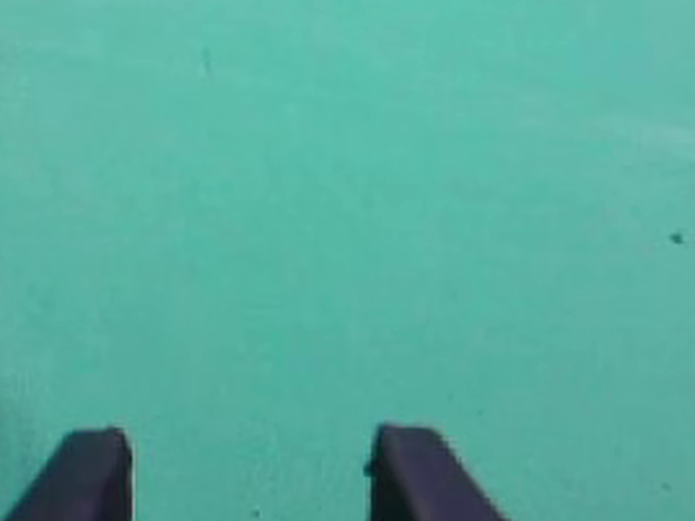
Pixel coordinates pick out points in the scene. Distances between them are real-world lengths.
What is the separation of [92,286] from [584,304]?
12.5 centimetres

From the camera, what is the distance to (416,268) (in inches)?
13.15

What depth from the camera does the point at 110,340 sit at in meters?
0.302

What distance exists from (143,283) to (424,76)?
0.414ft

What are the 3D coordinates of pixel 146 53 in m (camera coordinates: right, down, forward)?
(-0.062, -0.064, 0.387)

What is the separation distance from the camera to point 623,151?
38.2 cm

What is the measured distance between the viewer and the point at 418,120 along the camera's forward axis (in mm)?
380

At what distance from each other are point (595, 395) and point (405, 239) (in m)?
0.064

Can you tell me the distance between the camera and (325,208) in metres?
0.347

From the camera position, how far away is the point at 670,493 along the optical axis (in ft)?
0.963

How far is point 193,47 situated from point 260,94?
0.101ft

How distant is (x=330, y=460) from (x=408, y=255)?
72 mm

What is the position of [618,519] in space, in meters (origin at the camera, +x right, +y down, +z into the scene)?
(0.058, 0.056, 0.286)

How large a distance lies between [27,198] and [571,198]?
5.92 inches

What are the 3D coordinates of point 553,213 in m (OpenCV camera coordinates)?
(0.056, -0.013, 0.357)

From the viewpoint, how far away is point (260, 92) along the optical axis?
381mm

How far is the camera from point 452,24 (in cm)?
42.0

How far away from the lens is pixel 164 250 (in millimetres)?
327
